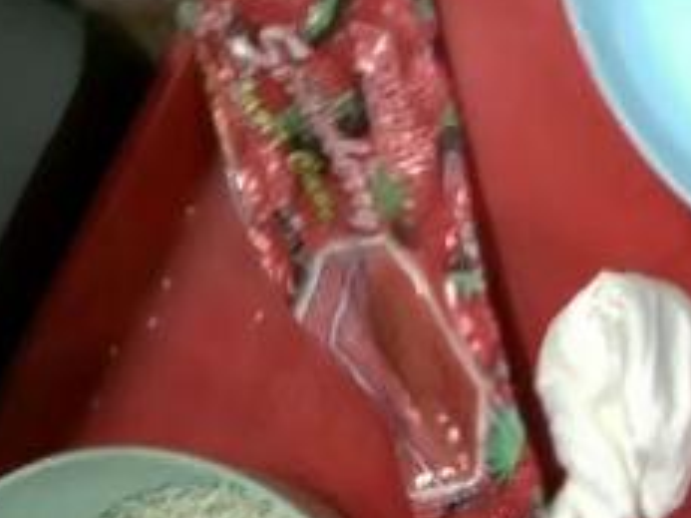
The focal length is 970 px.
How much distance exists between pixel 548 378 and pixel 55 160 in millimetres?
117

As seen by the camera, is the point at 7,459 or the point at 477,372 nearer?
the point at 477,372

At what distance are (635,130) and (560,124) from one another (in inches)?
1.06

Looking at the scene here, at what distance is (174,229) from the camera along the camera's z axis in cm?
24.3

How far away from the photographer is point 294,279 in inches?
8.54

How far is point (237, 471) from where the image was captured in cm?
21.7

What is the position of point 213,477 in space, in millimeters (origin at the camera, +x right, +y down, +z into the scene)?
(-30, 50, 228)

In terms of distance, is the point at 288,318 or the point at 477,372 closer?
the point at 477,372

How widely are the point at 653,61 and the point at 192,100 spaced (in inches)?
4.22

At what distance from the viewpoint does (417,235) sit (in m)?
0.221

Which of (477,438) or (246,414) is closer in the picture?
(477,438)

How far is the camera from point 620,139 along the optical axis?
21.8 centimetres

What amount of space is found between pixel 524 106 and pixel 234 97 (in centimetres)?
6.8

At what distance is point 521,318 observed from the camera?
222 millimetres

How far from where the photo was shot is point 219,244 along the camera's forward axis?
0.241 m

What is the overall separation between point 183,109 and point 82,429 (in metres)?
0.084

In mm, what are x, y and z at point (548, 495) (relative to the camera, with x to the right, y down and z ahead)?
(46, 53, 216)

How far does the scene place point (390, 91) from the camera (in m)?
0.226

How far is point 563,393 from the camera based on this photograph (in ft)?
0.641

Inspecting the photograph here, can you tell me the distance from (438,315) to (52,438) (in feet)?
0.337

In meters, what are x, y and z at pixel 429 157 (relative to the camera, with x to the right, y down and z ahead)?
(0.020, -0.024, 0.224)
